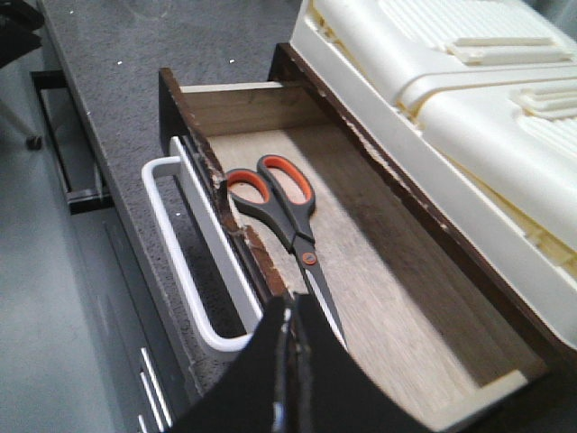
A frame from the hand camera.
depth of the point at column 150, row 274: 45.6 centimetres.
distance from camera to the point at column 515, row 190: 23.7 centimetres.
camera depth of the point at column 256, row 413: 6.6 centimetres.
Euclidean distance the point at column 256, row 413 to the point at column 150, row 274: 41.7 centimetres.
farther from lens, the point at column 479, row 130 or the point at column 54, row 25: The point at column 54, row 25.
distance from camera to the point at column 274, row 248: 33.6 centimetres.
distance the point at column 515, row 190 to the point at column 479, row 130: 4.1 centimetres.
